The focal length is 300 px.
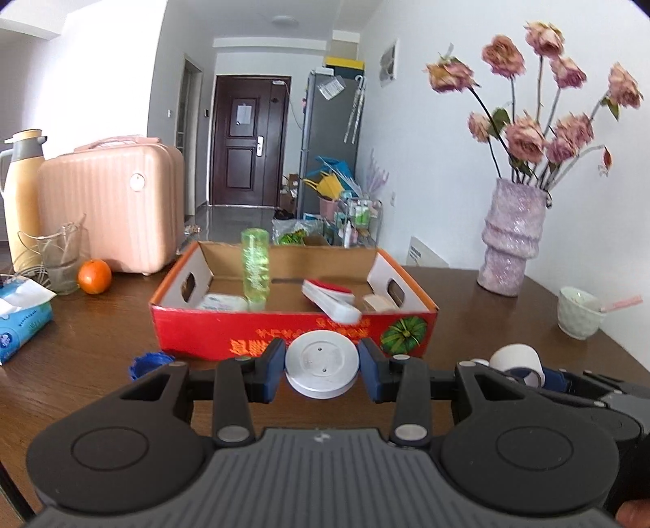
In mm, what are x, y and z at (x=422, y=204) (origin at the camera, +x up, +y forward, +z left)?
(341, 1475, -503)

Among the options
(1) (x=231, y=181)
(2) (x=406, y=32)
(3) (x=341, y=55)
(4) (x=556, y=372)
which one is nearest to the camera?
(4) (x=556, y=372)

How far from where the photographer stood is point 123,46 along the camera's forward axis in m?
1.722

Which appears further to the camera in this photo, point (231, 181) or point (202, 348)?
point (231, 181)

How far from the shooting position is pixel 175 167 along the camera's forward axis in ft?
1.584

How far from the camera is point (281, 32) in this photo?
3.210m

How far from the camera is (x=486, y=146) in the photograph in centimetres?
93.3

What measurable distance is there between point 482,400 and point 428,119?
1624mm

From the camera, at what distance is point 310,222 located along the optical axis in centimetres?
279.3

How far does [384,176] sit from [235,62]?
3459mm

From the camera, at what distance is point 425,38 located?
1.290 metres

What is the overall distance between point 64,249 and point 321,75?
287.7 cm

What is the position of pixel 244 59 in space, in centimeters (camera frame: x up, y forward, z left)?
(318.2, 367.2, 119.4)

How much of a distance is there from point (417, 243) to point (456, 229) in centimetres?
34.9

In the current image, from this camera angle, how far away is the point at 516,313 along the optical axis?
19.72 inches

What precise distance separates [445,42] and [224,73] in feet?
12.615

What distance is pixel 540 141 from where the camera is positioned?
1.090 feet

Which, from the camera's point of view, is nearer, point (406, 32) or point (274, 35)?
point (406, 32)

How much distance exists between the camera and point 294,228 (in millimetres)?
2773

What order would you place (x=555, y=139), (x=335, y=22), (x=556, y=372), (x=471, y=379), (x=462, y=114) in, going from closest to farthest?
1. (x=471, y=379)
2. (x=556, y=372)
3. (x=555, y=139)
4. (x=462, y=114)
5. (x=335, y=22)

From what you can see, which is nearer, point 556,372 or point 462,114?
point 556,372

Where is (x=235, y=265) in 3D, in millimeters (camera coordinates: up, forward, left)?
(10, 508, 153)

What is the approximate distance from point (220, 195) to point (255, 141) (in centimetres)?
101.8
